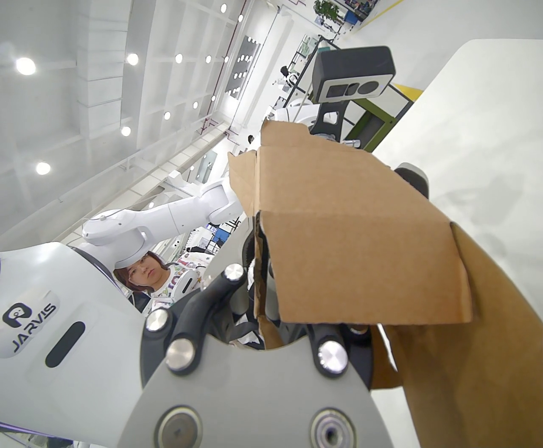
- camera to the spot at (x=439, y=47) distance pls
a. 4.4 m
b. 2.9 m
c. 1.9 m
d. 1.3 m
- d
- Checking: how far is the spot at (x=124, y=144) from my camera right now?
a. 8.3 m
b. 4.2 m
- b
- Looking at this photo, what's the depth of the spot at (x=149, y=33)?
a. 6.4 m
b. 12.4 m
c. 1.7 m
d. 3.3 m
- d
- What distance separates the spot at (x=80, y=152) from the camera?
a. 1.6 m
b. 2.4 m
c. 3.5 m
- c
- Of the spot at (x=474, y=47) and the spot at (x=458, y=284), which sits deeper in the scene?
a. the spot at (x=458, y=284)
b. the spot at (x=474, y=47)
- b
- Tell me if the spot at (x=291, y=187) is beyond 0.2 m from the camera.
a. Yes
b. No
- b
